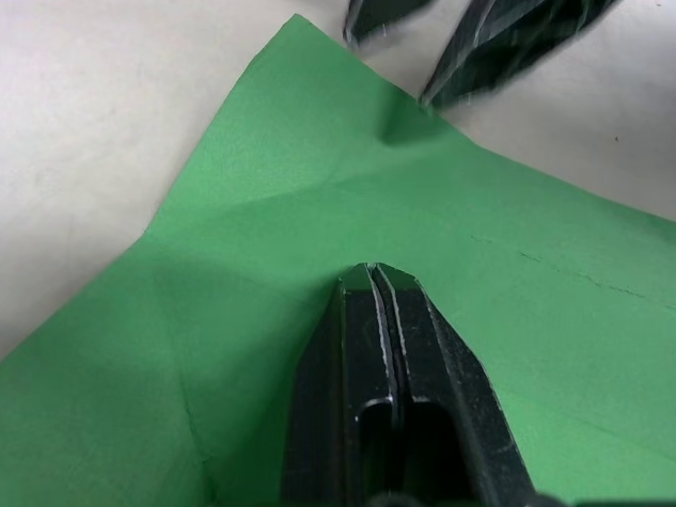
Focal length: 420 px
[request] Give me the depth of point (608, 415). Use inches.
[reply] 3.6 inches.
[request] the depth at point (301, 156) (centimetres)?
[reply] 10.9 centimetres.
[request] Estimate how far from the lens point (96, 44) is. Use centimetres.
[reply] 12.3 centimetres.
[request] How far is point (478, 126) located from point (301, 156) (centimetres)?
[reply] 5.7 centimetres.
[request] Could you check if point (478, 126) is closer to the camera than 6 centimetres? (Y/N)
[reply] N.
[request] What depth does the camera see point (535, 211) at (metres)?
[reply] 0.113 metres.
